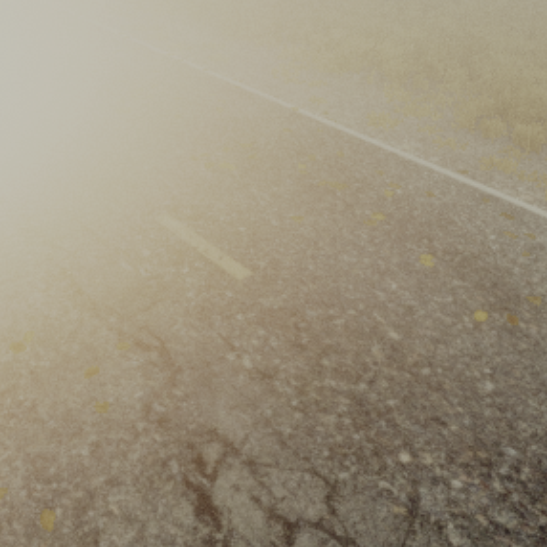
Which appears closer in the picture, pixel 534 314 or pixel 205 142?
pixel 534 314

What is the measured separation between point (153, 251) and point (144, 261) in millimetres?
179

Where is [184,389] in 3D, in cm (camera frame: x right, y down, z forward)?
(-69, 89, 486)

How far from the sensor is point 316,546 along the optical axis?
3.86 metres

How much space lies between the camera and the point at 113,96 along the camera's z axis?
9.85 m

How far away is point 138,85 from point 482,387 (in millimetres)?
7943

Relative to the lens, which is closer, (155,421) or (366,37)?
(155,421)

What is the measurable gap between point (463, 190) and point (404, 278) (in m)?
2.29

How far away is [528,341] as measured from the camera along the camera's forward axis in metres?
5.32

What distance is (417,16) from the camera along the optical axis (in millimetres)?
14609

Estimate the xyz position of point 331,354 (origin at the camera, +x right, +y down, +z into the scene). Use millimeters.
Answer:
(491, 665, 5148)

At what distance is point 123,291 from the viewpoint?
581 cm

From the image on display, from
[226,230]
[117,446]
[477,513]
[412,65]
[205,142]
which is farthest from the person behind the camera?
[412,65]

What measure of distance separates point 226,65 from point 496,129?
549 centimetres

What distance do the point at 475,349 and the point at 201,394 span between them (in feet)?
7.66

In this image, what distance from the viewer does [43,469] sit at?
4.33m

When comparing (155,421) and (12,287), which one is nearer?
(155,421)

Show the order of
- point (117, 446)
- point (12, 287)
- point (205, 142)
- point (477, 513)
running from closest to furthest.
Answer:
1. point (477, 513)
2. point (117, 446)
3. point (12, 287)
4. point (205, 142)

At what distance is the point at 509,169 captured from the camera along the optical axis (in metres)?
8.37

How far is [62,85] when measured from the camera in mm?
10210

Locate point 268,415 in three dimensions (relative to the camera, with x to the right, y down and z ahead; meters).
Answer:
(-0.03, 1.05, 4.65)

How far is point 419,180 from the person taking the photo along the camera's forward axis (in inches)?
309

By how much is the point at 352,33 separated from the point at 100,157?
6.95 m
